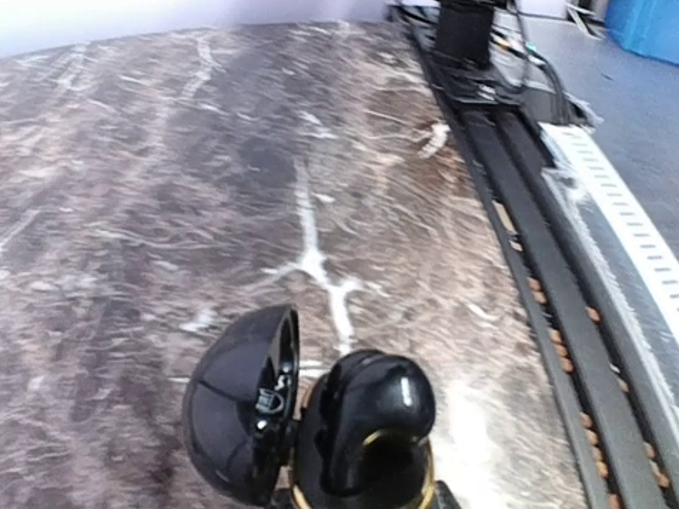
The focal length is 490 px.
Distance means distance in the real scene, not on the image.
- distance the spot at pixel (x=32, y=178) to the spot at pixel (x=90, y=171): 0.053m
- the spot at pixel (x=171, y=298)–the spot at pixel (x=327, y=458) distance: 0.208m
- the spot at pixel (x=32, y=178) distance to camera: 0.330m
